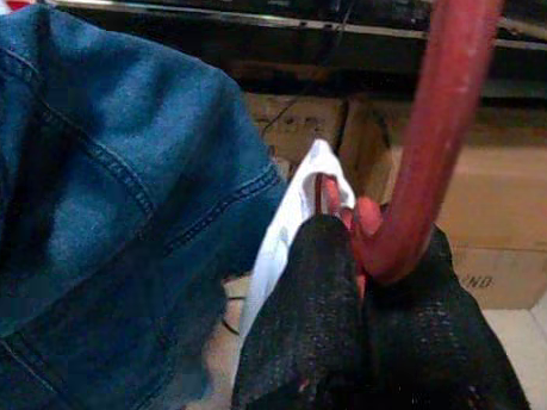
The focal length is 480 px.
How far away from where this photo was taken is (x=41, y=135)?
0.211 meters

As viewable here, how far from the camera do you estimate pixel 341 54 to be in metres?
0.665

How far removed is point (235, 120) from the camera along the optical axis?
0.998ft

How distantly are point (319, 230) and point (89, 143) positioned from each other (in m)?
0.181

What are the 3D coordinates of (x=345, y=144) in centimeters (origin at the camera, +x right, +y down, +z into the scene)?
(16.1, -13.5, 107.2)

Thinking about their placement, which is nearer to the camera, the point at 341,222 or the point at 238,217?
the point at 341,222

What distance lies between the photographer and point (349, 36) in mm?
651

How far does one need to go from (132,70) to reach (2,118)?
2.80 inches

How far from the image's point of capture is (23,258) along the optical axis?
0.206 m

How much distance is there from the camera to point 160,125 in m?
0.252

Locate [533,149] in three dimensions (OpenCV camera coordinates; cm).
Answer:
(51.3, -10.9, 90.7)

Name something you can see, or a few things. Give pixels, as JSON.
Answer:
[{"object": "red hanger", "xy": [441, 100]}]

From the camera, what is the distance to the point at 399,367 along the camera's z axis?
0.061 m

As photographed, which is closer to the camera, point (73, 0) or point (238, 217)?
point (238, 217)

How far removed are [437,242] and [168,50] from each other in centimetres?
22.3

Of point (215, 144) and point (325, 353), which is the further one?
point (215, 144)

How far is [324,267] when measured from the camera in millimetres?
68

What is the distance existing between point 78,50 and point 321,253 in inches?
7.72
